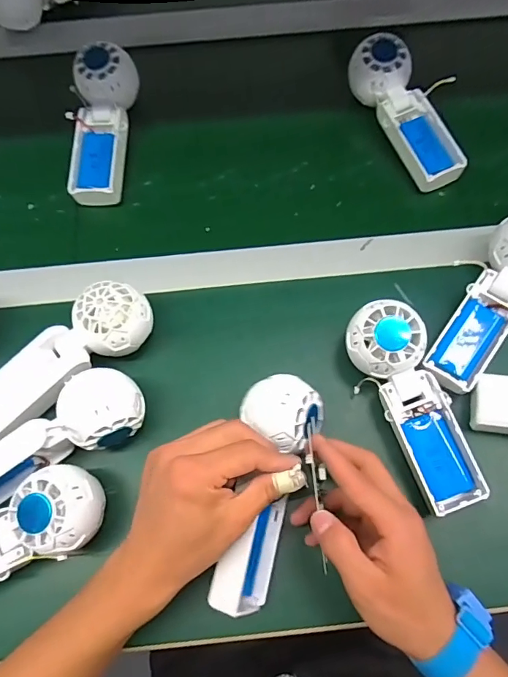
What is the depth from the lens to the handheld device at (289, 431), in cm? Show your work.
Edge pixels: (294, 375), (218, 611)
Real span across the view ≈ 18.9 cm
Span in pixels = √((294 − 218)² + (611 − 375)²) = 248 px
Focal length ≈ 450 px
Depth = focal length × real span / span in pixels = 450 × 18.9 / 248 = 34.3 cm
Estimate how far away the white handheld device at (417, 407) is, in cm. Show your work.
Edge pixels: (370, 301), (455, 511)
Real span across the view ≈ 18.4 cm
Span in pixels = √((455 − 370)² + (511 − 301)²) = 227 px
Depth = focal length × real span / span in pixels = 450 × 18.4 / 227 = 36.5 cm
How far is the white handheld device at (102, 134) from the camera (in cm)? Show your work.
Edge pixels: (111, 43), (87, 206)
Real span across the view ≈ 17.4 cm
Span in pixels = √((111 − 87)² + (206 − 43)²) = 165 px
Depth = focal length × real span / span in pixels = 450 × 17.4 / 165 = 47.5 cm
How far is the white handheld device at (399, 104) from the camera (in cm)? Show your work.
Edge pixels: (365, 37), (460, 176)
Real span across the view ≈ 17.6 cm
Span in pixels = √((460 − 365)² + (176 − 37)²) = 168 px
Depth = focal length × real span / span in pixels = 450 × 17.6 / 168 = 47.1 cm
